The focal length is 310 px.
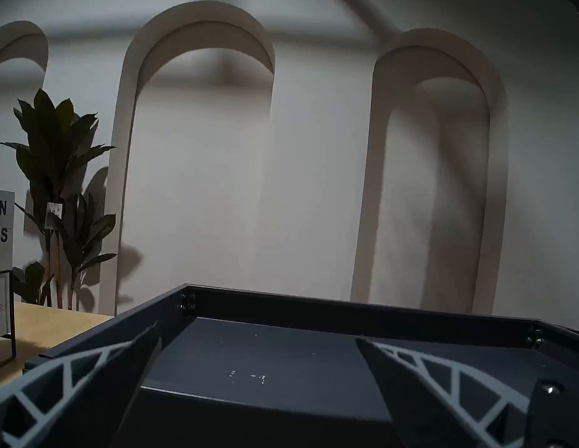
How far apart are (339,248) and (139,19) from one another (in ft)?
5.289

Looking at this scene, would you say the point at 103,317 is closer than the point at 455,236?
Yes

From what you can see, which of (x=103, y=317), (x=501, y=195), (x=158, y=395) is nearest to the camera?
(x=158, y=395)

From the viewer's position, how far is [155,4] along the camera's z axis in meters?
1.519

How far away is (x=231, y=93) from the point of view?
1.714 meters

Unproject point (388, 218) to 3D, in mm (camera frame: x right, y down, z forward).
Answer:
(557, -33, 1732)

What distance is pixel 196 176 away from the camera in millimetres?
1683

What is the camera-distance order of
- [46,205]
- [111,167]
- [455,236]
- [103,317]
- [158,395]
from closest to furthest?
1. [158,395]
2. [103,317]
3. [46,205]
4. [111,167]
5. [455,236]

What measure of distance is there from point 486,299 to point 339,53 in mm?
1513

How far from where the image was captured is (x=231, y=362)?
13.63 inches

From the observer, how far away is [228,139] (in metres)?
1.701

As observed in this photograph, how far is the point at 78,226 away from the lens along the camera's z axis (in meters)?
1.370

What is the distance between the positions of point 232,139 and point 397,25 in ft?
3.514

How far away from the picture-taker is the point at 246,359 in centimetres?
36.2

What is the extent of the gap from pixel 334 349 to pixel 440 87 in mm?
1874

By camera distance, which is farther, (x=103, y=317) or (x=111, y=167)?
(x=111, y=167)

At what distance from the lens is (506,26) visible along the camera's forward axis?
1636 millimetres

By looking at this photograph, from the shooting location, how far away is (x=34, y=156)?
1160 mm

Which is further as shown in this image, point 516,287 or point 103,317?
point 516,287

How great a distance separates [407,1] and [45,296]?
7.990 ft

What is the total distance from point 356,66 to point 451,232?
104.0cm

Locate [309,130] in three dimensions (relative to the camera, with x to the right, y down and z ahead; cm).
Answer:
(10.0, -46.2, 153.6)

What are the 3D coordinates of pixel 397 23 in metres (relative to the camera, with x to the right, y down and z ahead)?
(0.583, -1.070, 1.591)
